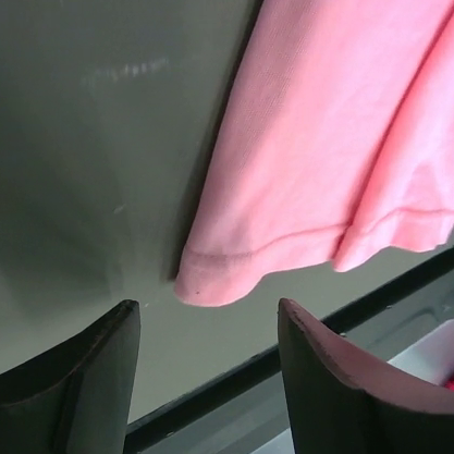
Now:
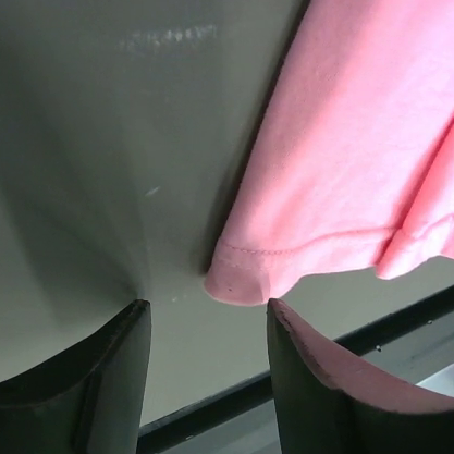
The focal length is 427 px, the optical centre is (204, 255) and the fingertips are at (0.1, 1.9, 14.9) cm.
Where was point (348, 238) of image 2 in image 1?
[304, 237]
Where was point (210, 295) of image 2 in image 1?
[180, 299]
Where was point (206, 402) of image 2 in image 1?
[184, 398]
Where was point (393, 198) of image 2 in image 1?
[342, 198]
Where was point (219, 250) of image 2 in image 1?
[185, 257]
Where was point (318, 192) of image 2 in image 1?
[273, 198]
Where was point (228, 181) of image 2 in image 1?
[188, 195]
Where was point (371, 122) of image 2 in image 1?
[315, 134]
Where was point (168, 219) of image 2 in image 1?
[135, 232]
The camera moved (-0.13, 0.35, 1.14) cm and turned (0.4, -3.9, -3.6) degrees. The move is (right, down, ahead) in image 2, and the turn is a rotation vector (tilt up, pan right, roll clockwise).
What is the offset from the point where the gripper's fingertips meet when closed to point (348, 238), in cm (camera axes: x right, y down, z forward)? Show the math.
In image 1: (304, 237)
Lens distortion: small
Corrected for the turn = (304, 237) rotated by (-0.4, 3.9, 3.6) degrees = (336, 247)
Disparity in x = 336 - 348 = -12 px
Pixels from centre = 336 - 204 = 132 px
Depth = (focal length × move right - pixels from centre × move ahead) / disparity = (427 × (-0.13) - 132 × 1.14) / (-12) = (-55.51 - 150.48) / (-12) = -205.99 / (-12) = 17.2 cm
Right of the camera = (x - centre x) × depth / focal length = (348 - 204) × 17.2 / 427 = 5.8 cm
Down from the camera = (y - centre y) × depth / focal length = (238 - 255) × 17.2 / 427 = -0.7 cm
Offset = (right, down, depth) - fingertips = (5.8, -0.7, 17.2) - (0.1, 1.9, 14.9) = (5.7, -2.6, 2.3) cm
Would closing now pinch that exact spot? no
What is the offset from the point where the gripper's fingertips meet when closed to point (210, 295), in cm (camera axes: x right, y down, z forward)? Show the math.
In image 1: (180, 299)
Lens distortion: small
Corrected for the turn = (180, 299) rotated by (-0.4, 3.9, 3.6) degrees = (206, 301)
Disparity in y = 301 - 295 = 6 px, too small to triangulate
Depth ≈ 15.4 cm
Right of the camera = (x - centre x) × depth / focal length = (210 - 204) × 15.4 / 427 = 0.2 cm
Down from the camera = (y - centre y) × depth / focal length = (295 - 255) × 15.4 / 427 = 1.4 cm
Offset = (right, down, depth) - fingertips = (0.2, 1.4, 15.4) - (0.1, 1.9, 14.9) = (0.1, -0.5, 0.5) cm
Would closing now pinch that exact spot? maybe
